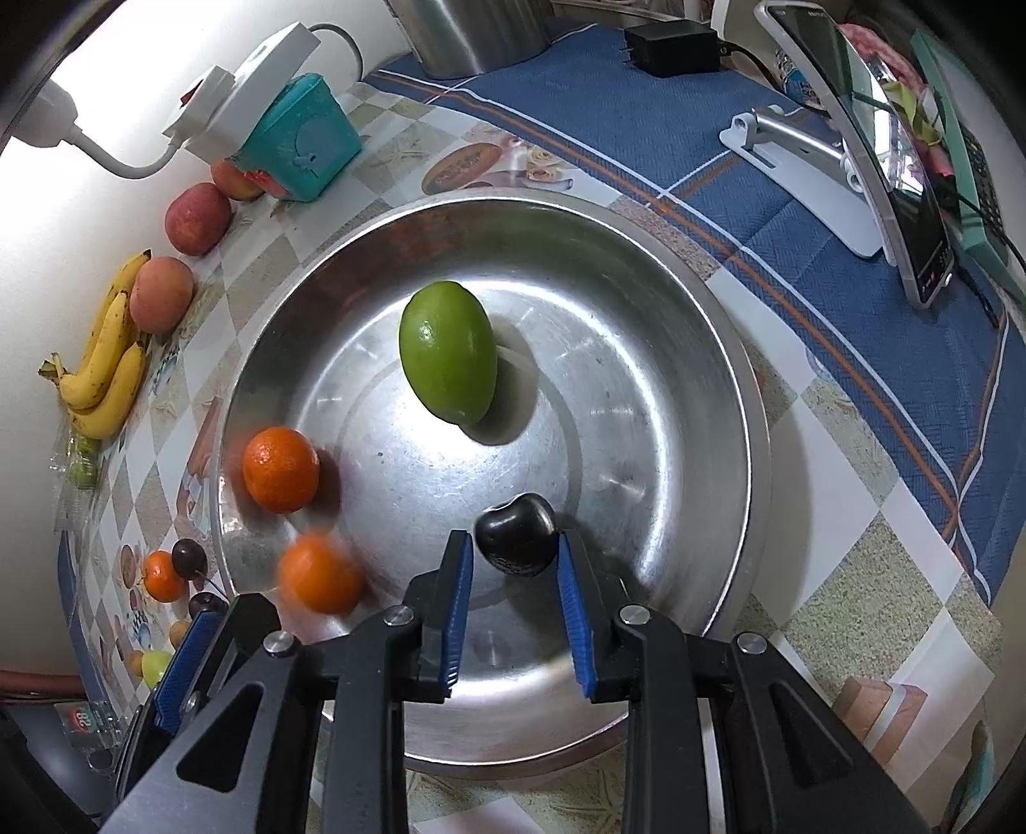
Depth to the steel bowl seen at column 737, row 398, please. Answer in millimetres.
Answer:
Estimated at 102 mm.
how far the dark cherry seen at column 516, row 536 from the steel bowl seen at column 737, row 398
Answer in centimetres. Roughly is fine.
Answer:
Roughly 8 cm.
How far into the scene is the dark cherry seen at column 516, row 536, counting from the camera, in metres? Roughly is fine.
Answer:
About 0.11 m.
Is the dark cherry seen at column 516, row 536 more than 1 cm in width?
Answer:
Yes.
